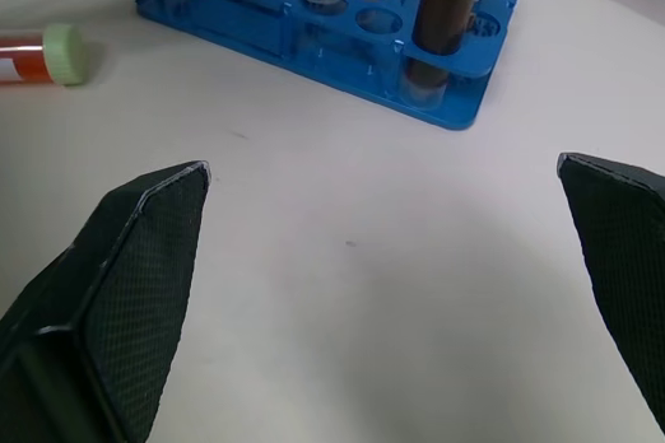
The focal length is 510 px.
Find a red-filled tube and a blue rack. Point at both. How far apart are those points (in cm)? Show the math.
Red-filled tube: at (51, 56), depth ≈ 26.8 cm
Blue rack: at (294, 37), depth ≈ 32.4 cm
Offset across the image ≈ 12.7 cm
Depth offset = 32.4 - 26.8 = 5.6 cm
Distance = √(offset across the image² + depth offset²) = √(12.7² + 5.6²) = 13.9 cm
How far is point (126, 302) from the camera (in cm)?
6.5
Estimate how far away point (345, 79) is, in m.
0.311
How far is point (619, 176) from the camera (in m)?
0.082
